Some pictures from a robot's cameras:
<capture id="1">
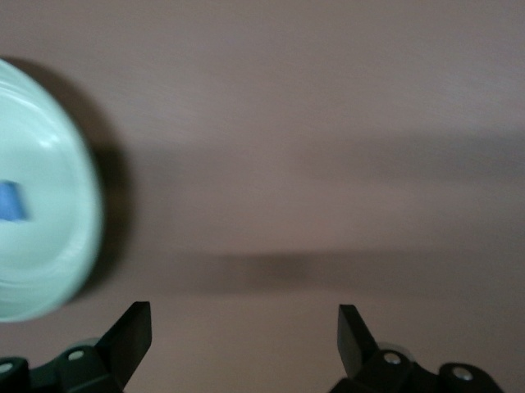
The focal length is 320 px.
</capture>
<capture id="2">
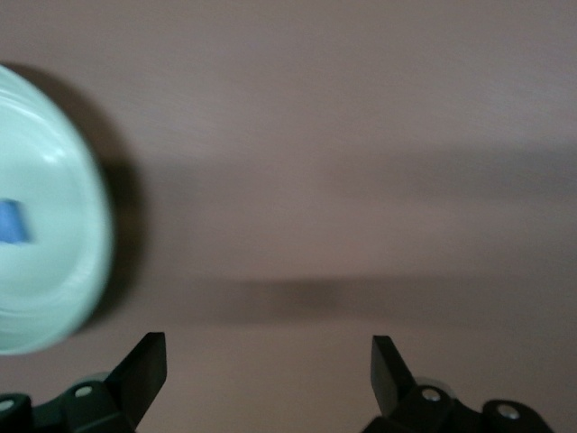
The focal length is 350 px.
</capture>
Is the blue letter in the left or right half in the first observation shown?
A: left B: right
A
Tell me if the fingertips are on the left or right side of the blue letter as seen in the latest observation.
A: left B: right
B
